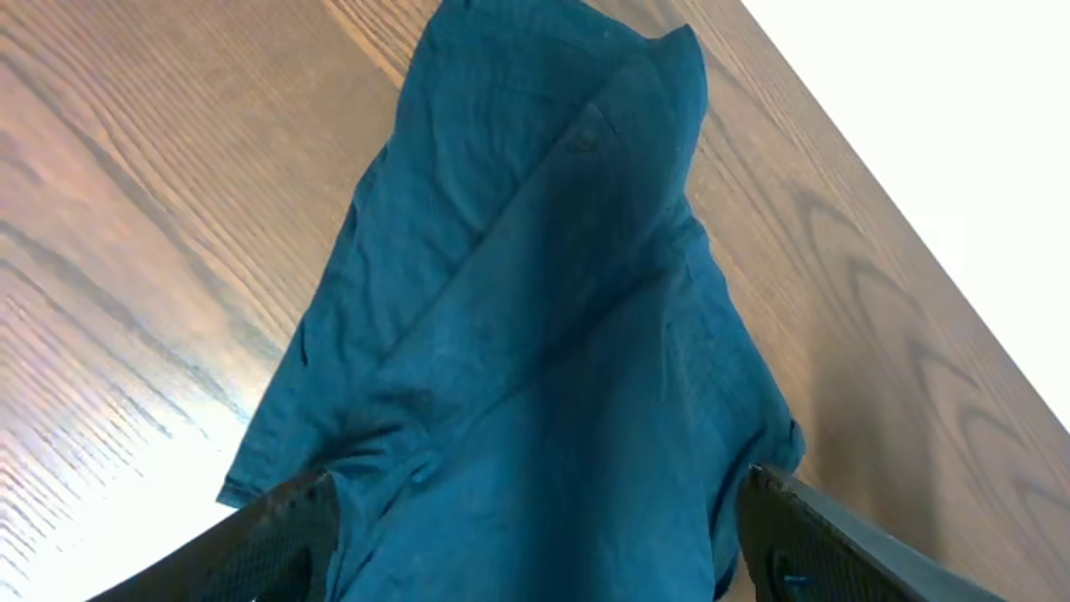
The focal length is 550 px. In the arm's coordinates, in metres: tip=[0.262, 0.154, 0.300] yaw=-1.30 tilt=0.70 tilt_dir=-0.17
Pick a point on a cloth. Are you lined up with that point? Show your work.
Cloth: at (525, 393)
Spot straight below the gripper: (391, 418)
Error right in the picture: about 0.087 m
Error up in the picture: about 0.017 m
Picture right, in the arm's axes = (cos(yaw), sin(yaw)) = (cos(-1.30), sin(-1.30)) = (0.267, -0.964)
Picture up, in the arm's axes = (-sin(yaw), cos(yaw)) = (0.964, 0.267)
Move = error right * picture right + error up * picture up = 0.087 * (0.267, -0.964) + 0.017 * (0.964, 0.267) = (0.040, -0.079) m
New position = tip + move = (0.262, 0.154) + (0.040, -0.079) = (0.302, 0.075) m
Distance to move = sqrt(0.040^2 + (-0.079)^2) = 0.089 m
Lined up (within 0.02 m)? 0.089 >= 0.02, so no
